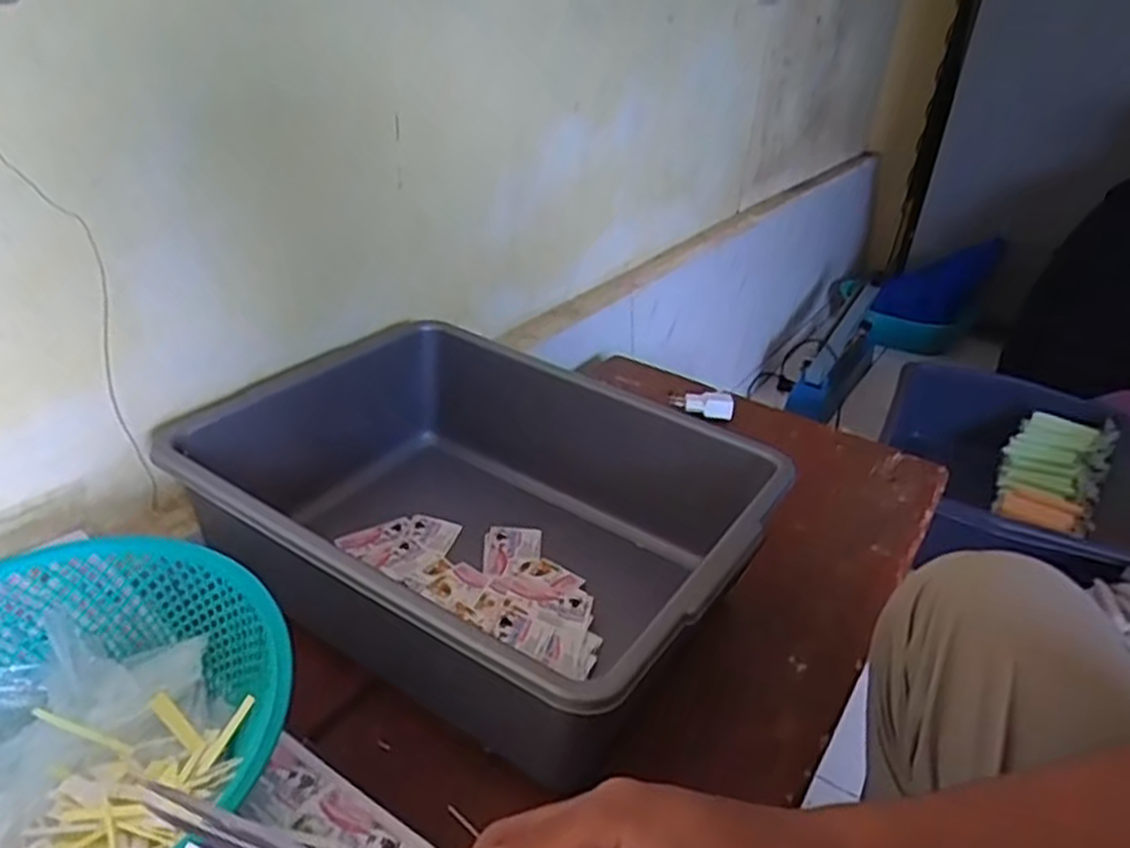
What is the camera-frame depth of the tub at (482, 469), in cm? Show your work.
Opposite edges: (155, 429), (617, 737)
Real size across the view ≈ 42.6 cm
Size in the image = √((617 - 155)² + (737 - 429)²) = 555 px
Focal length ≈ 820 px
Distance = focal length × real size / size in the image = 820 × 42.6 / 555 = 62.9 cm
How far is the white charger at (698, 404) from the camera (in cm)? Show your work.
Opposite edges: (669, 401), (735, 408)
Real size across the view ≈ 7.5 cm
Size in the image = √((735 - 669)² + (408 - 401)²) = 66 px
Distance = focal length × real size / size in the image = 820 × 7.5 / 66 = 93.2 cm
